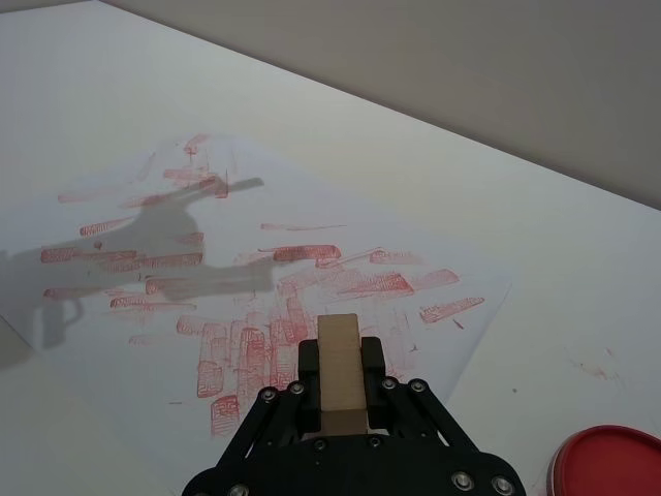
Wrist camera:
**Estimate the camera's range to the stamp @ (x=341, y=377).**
15.2 cm

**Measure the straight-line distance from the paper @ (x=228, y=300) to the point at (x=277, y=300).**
2.7 cm

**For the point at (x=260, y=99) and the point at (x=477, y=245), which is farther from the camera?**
The point at (x=260, y=99)

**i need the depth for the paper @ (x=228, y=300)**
23.0 cm

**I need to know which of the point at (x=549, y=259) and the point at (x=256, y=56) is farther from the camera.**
The point at (x=256, y=56)

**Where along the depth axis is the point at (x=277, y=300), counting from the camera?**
23.2 cm

